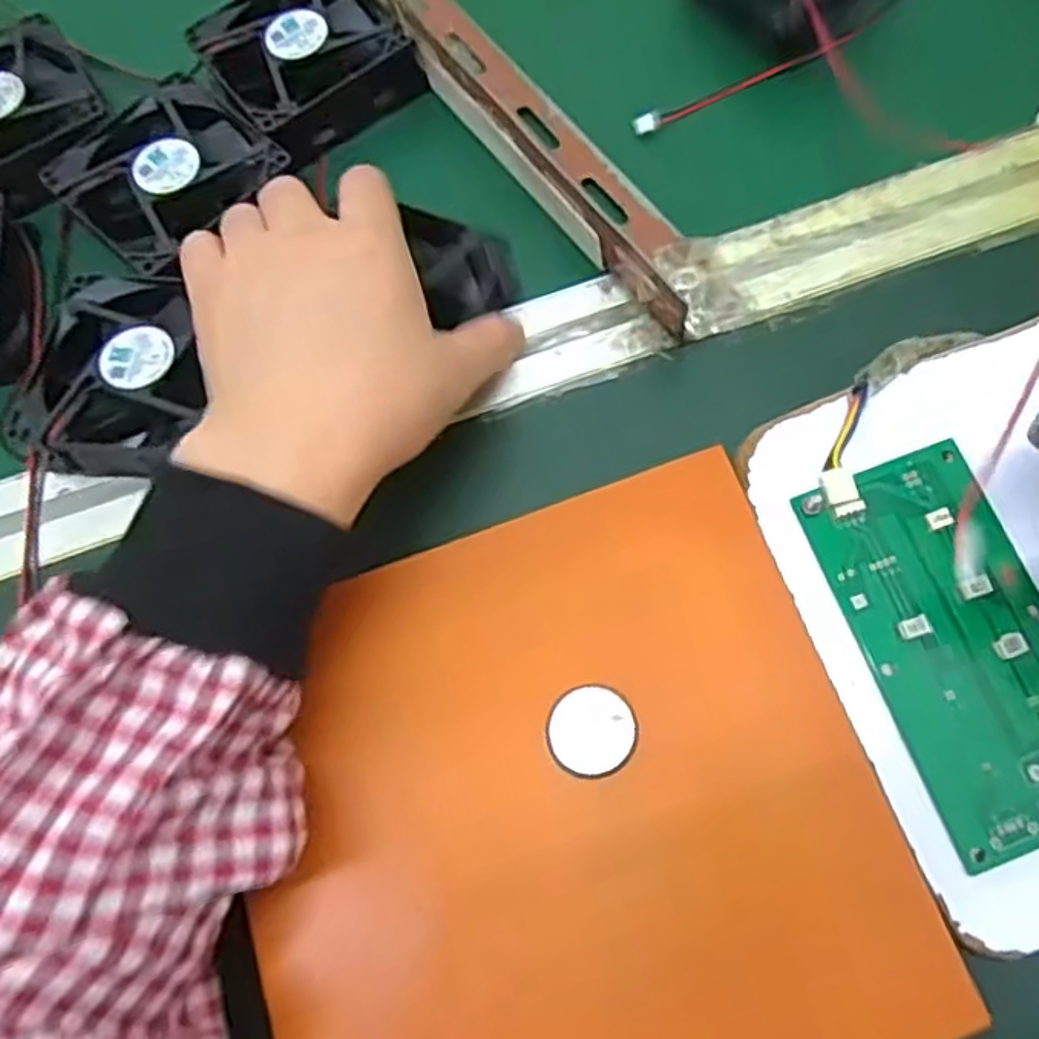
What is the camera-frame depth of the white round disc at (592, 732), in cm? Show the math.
Opposite edges: (592, 684), (592, 779)
Actual size parallel to the image plane ≈ 3.1 cm
Size in the image = 779 − 684 = 95 px
Focal length ≈ 870 px
Distance = focal length × actual size ÷ size in the image = 870 × 3.1 ÷ 95 = 28.4 cm
